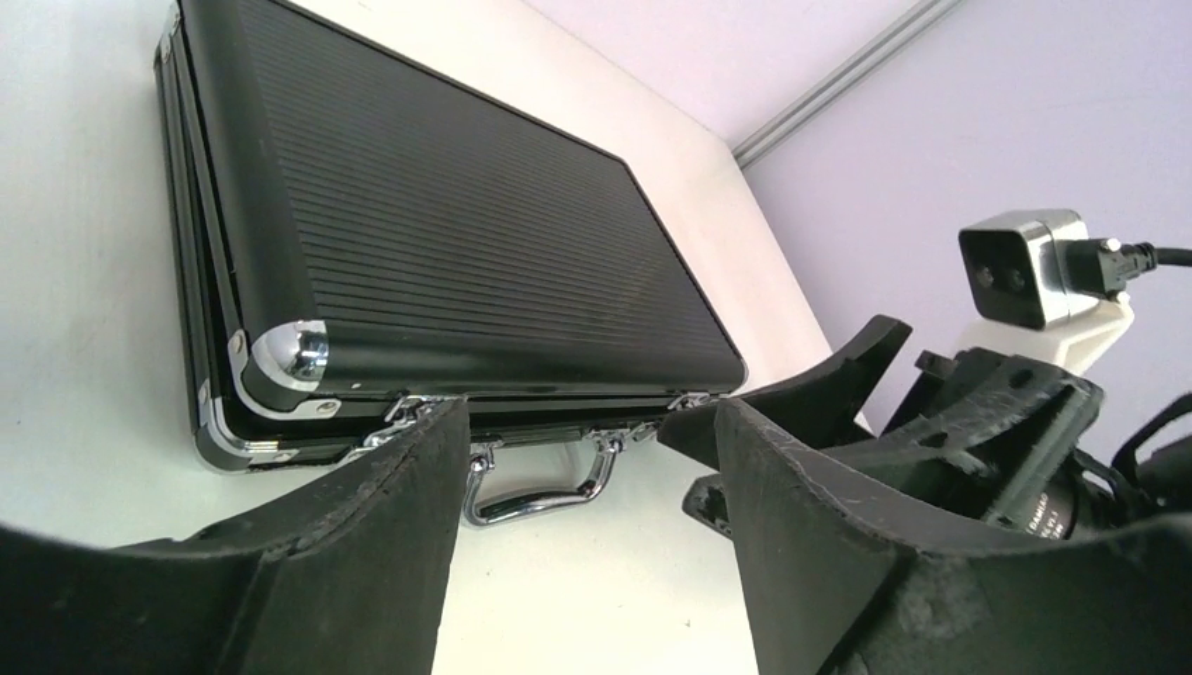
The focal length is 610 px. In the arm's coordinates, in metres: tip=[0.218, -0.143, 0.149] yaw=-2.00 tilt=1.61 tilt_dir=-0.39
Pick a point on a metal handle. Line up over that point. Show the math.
Metal handle: pixel (519, 505)
Going straight down, the gripper lands at: (329, 574)
Offset right in the image ≈ 0.080 m
Offset up in the image ≈ 0.054 m
Image right, in the arm's axes = (cos(yaw), sin(yaw)) = (cos(-2.00), sin(-2.00)) = (-0.416, -0.909)
Image up, in the arm's axes = (-sin(yaw), cos(yaw)) = (0.909, -0.416)
Move = offset right × image right + offset up × image up = 0.080 × (-0.416, -0.909) + 0.054 × (0.909, -0.416) = (0.016, -0.095) m
Target = tip + move = (0.218, -0.143) + (0.016, -0.095) = (0.234, -0.238) m
Length of the move = √(0.016² + (-0.095)²) = 0.096 m
Lined up to begin with (within 0.02 m)? 0.096 ≥ 0.02, so no
